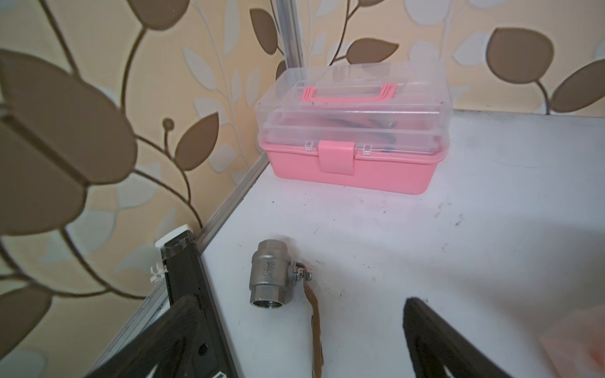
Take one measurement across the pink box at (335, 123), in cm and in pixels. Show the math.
Actual span ≈ 24.5 cm
Edges: (257, 119), (447, 130)
Apparent span = √((447 - 257)² + (130 - 119)²) = 190 px
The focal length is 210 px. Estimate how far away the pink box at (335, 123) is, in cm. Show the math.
Depth = focal length × actual span / apparent span = 210 × 24.5 / 190 = 27.1 cm
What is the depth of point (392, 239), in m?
0.269
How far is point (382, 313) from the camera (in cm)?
21.9
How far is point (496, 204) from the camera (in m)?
0.276
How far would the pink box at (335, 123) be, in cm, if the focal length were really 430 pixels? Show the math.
Depth = focal length × actual span / apparent span = 430 × 24.5 / 190 = 55.4 cm
